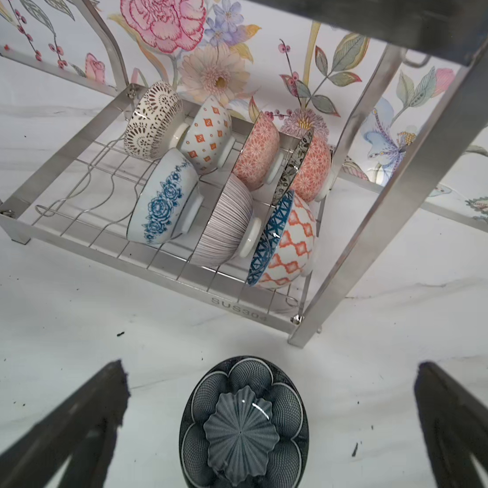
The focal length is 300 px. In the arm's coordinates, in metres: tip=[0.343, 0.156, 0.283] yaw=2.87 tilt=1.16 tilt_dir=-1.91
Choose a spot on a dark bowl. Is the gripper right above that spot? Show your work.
Dark bowl: pixel (242, 427)
Going straight down, the gripper lands at: (227, 438)
Offset right in the image ~ 0.014 m
Offset up in the image ~ 0.008 m
Image right, in the arm's axes = (cos(yaw), sin(yaw)) = (cos(2.87), sin(2.87)) = (-0.963, 0.268)
Image up, in the arm's axes = (-sin(yaw), cos(yaw)) = (-0.268, -0.963)
Move = offset right * image right + offset up * image up = 0.014 * (-0.963, 0.268) + 0.008 * (-0.268, -0.963) = (-0.016, -0.004) m
Target = tip + move = (0.343, 0.156) + (-0.016, -0.004) = (0.327, 0.152) m
Length of the move = sqrt((-0.016)**2 + (-0.004)**2) = 0.016 m
Lined up (within 0.02 m)? 0.016 < 0.02, so yes
